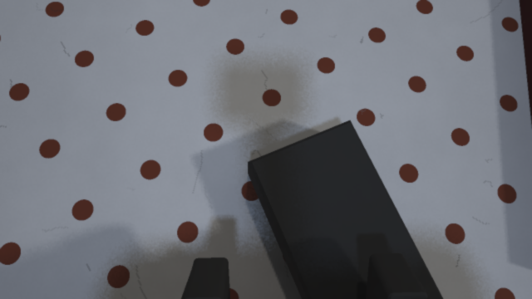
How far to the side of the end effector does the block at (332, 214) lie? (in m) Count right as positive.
0.013
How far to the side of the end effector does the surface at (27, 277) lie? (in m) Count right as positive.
-0.095
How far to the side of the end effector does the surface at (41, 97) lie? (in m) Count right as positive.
-0.100
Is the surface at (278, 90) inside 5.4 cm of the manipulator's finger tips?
Nope
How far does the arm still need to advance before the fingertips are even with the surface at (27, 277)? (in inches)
0.9
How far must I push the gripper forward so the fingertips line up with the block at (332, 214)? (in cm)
1.9
